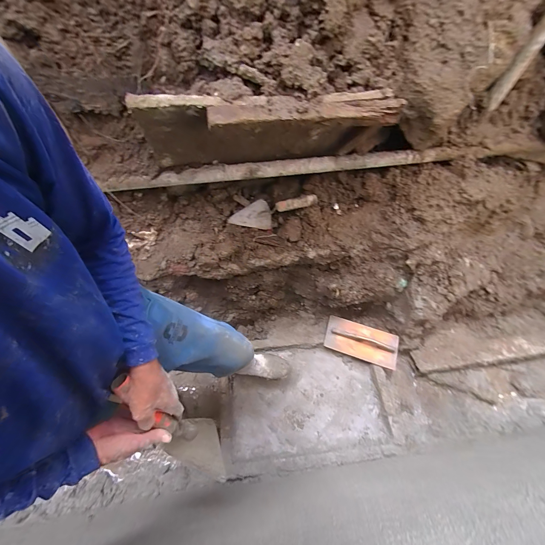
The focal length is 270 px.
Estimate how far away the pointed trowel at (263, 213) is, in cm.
101.1
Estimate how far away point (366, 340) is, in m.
1.278
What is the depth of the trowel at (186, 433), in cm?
52.7
